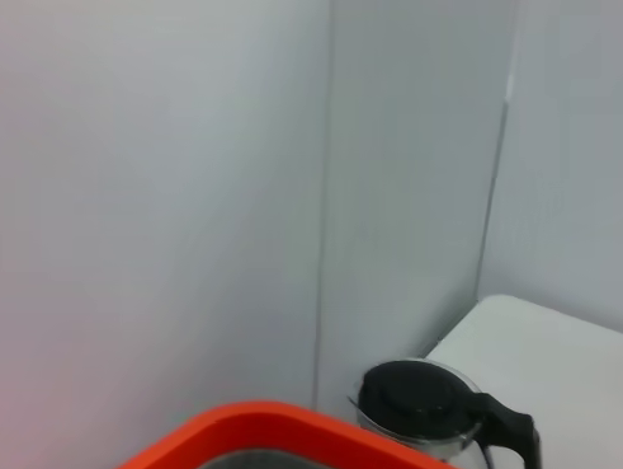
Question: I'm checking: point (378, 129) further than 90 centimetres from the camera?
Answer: no

